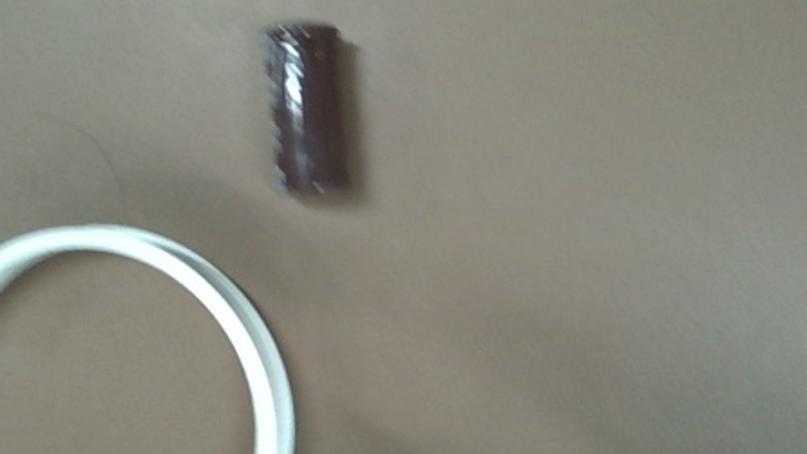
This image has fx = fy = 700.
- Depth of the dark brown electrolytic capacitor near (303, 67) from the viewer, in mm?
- 255 millimeters
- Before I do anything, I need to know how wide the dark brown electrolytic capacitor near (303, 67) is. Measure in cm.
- 2.5 centimeters
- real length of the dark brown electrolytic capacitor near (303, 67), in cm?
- 6.1 centimeters
